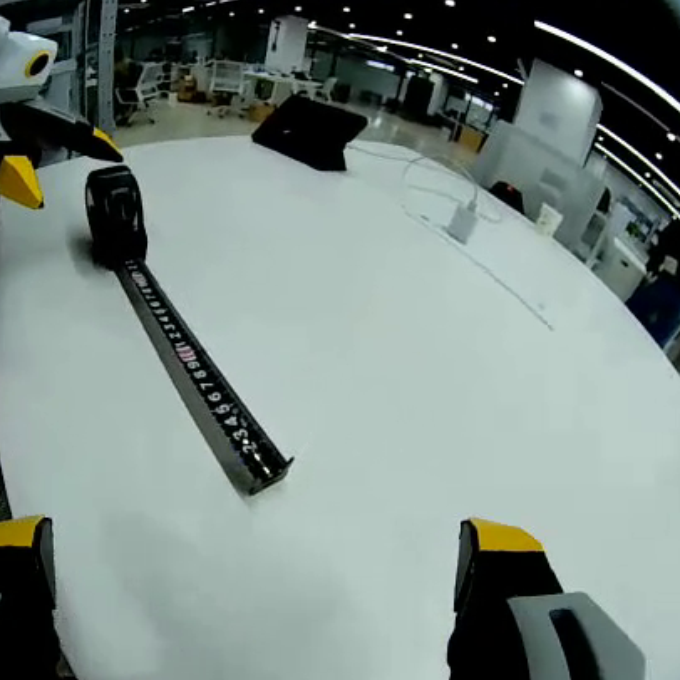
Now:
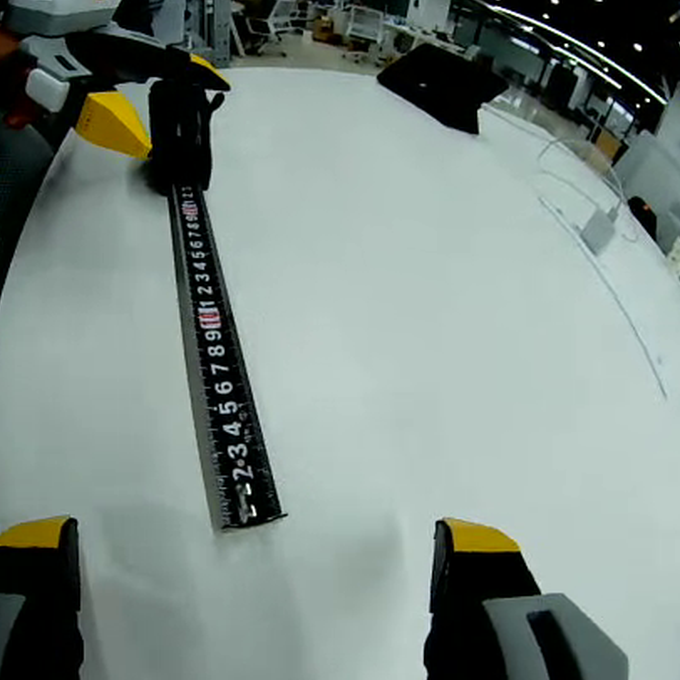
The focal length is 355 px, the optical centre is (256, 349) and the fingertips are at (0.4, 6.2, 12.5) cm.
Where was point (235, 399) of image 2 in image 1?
[226, 402]
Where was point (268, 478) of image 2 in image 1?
[269, 444]
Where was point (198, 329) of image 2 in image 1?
[181, 362]
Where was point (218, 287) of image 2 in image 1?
[184, 332]
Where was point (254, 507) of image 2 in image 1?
[266, 468]
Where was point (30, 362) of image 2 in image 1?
[32, 411]
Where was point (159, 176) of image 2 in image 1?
[101, 252]
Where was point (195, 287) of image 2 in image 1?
[166, 333]
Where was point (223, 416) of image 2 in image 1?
[221, 414]
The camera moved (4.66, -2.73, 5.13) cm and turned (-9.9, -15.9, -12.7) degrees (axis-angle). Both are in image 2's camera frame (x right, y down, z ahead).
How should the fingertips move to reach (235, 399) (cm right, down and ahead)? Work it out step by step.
In image 1: (226, 402)
Lens distortion: small
Without the rotation = (226, 402) rotated by (9.9, 15.9, 12.7) degrees = (320, 344)
Disparity in x = 320 - 235 = 85 px
Pixels from centre = 320 - 256 = 64 px
Depth = (focal length * move right - pixels from centre * move ahead) / disparity = (355 * 4.66 - 64 * 5.13) / 85 = (1654.3 - 328.32) / 85 = 1325.98 / 85 = 15.6 cm
Right of the camera = (x - centre x) * depth / focal length = (235 - 256) * 15.6 / 355 = -0.9 cm
Down from the camera = (y - centre y) * depth / focal length = (399 - 349) * 15.6 / 355 = 2.2 cm
From the fingertips = (right, down, depth) - fingertips = (-0.9, 2.2, 15.6) - (0.4, 6.2, 12.5) = (-1.3, -4.0, 3.1) cm
If I closed now, would that point be between the fingertips? no
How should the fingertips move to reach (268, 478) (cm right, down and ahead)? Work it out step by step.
In image 1: (269, 444)
Lens distortion: small
Without the rotation = (269, 444) rotated by (9.9, 15.9, 12.7) degrees = (353, 395)
Disparity in x = 353 - 268 = 85 px
Pixels from centre = 353 - 256 = 97 px
Depth = (focal length * move right - pixels from centre * move ahead) / disparity = (355 * 4.66 - 97 * 5.13) / 85 = (1654.3 - 497.61) / 85 = 1156.69 / 85 = 13.6 cm
Right of the camera ≈ 0.5 cm
Down from the camera ≈ 5.1 cm
From the fingertips = (right, down, depth) - fingertips = (0.5, 5.1, 13.6) - (0.4, 6.2, 12.5) = (0.1, -1.1, 1.1) cm
If I closed now, would that point be between the fingertips? maybe
